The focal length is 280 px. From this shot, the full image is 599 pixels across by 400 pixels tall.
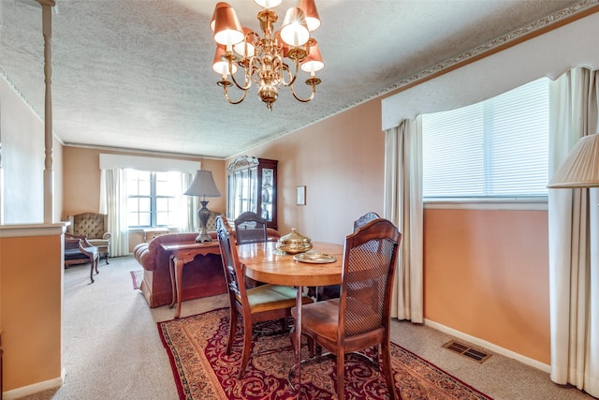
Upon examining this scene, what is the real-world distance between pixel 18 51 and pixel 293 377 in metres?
3.31

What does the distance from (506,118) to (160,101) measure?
355cm

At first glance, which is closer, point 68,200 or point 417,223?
point 417,223

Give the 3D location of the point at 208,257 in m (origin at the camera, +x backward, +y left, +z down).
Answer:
(-3.42, 1.13, 0.71)

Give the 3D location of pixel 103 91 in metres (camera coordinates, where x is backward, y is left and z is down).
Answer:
(-3.04, 2.16, -1.20)

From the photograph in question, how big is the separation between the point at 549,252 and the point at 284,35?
2133mm

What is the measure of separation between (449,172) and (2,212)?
4027 millimetres

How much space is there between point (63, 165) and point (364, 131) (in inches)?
237

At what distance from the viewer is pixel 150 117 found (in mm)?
3971

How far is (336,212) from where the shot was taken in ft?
12.0

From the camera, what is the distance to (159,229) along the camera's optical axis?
655 centimetres

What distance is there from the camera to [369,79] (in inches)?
109

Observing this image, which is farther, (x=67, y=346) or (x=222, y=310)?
(x=222, y=310)

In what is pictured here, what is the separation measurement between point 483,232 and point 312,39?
1.96 m

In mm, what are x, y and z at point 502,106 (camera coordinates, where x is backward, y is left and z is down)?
(-2186, -1605, -741)

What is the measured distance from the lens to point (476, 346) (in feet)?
7.34

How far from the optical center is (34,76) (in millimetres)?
2717

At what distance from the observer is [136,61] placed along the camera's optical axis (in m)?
2.40

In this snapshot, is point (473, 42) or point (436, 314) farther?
point (436, 314)

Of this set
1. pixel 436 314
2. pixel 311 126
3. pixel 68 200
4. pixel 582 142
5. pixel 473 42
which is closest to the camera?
pixel 582 142

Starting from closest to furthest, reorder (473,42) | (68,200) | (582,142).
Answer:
(582,142)
(473,42)
(68,200)

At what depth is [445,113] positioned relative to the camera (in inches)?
102

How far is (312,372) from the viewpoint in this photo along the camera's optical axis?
1891 mm
